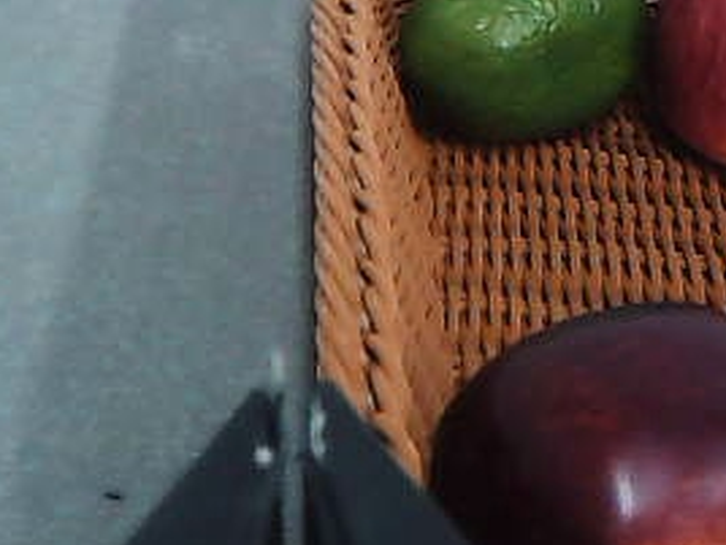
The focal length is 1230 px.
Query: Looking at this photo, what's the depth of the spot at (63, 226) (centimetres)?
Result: Its depth is about 33.1 centimetres.
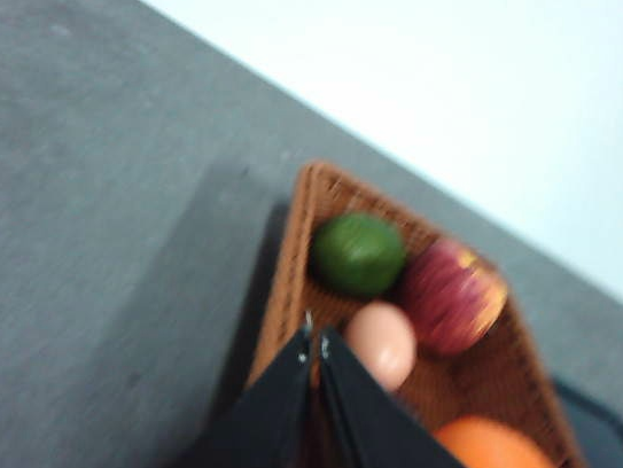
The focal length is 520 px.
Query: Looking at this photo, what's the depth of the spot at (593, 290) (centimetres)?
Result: Its depth is about 81.4 centimetres.
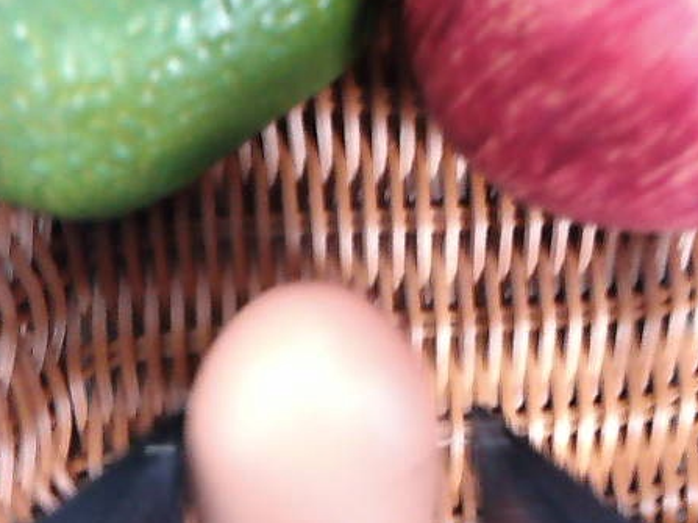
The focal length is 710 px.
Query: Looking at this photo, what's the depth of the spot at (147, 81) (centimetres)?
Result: Its depth is about 8.6 centimetres.
